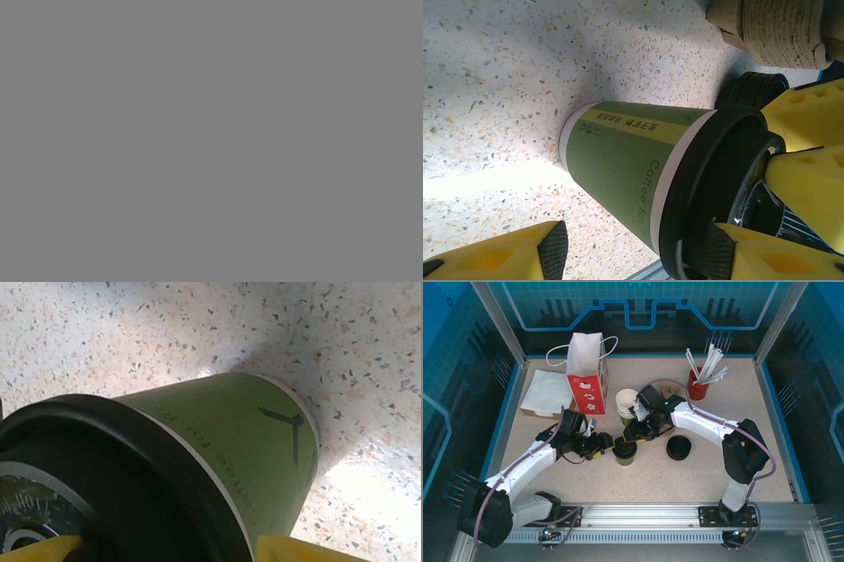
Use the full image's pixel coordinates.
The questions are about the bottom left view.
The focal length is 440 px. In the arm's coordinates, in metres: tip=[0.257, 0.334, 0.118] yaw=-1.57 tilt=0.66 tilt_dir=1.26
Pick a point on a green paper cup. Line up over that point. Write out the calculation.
Green paper cup: at (254, 445)
Where the gripper would land: (167, 555)
Offset right in the image ≈ 0.000 m
Offset up in the image ≈ 0.011 m
Image right, in the arm's axes = (cos(yaw), sin(yaw)) = (cos(-1.57), sin(-1.57)) = (0.001, -1.000)
Image up, in the arm's axes = (-sin(yaw), cos(yaw)) = (1.000, 0.001)
Move = offset right × image right + offset up × image up = 0.000 × (0.001, -1.000) + 0.011 × (1.000, 0.001) = (0.011, 0.000) m
Target = tip + move = (0.257, 0.334) + (0.011, 0.000) = (0.268, 0.334) m
Length of the move = √(0.011² + 0.000²) = 0.011 m
Lined up already (within 0.02 m)? 0.011 < 0.02, so yes
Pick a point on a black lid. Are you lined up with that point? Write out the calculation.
Black lid: at (138, 490)
Where the gripper would land: (167, 555)
Offset right in the image ≈ -0.005 m
Offset up in the image ≈ 0.015 m
Image right, in the arm's axes = (cos(yaw), sin(yaw)) = (cos(-1.57), sin(-1.57)) = (0.001, -1.000)
Image up, in the arm's axes = (-sin(yaw), cos(yaw)) = (1.000, 0.001)
Move = offset right × image right + offset up × image up = -0.005 × (0.001, -1.000) + 0.015 × (1.000, 0.001) = (0.015, 0.005) m
Target = tip + move = (0.257, 0.334) + (0.015, 0.005) = (0.272, 0.339) m
Length of the move = √(0.015² + 0.005²) = 0.016 m
Lined up (within 0.02 m)? 0.016 < 0.02, so yes
